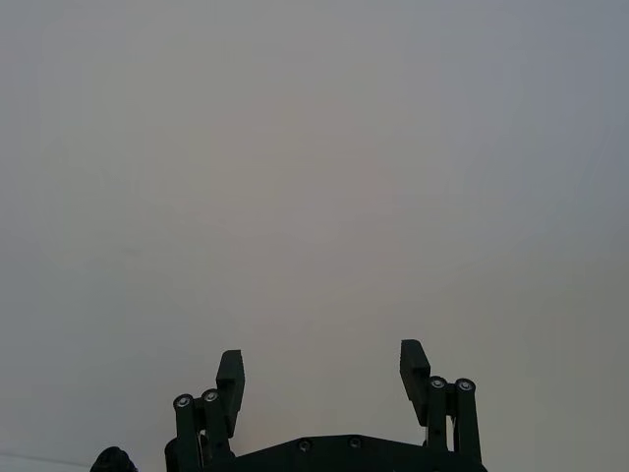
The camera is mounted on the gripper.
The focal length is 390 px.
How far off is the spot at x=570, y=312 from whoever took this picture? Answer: 0.405m
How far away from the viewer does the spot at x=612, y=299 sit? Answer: 0.393m
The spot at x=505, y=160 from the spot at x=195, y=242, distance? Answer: 0.369m
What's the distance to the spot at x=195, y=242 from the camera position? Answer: 0.492m
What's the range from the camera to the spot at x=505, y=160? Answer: 0.389m
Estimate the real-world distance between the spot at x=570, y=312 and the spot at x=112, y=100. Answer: 0.582m
